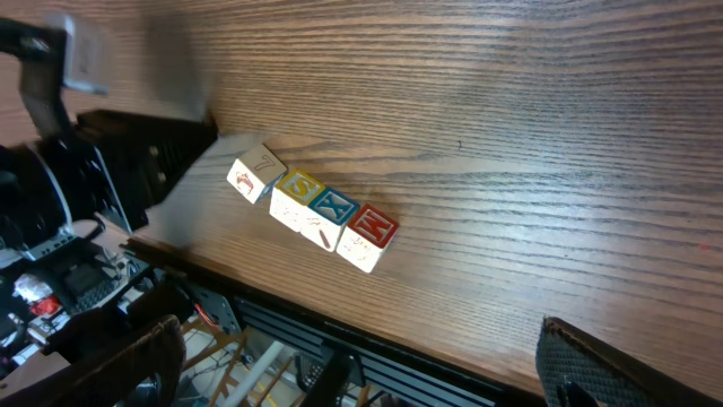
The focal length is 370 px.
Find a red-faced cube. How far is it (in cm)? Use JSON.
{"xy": [369, 231], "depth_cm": 25.4}
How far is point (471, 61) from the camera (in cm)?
18.3
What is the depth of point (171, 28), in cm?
27.7
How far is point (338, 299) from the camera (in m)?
0.360
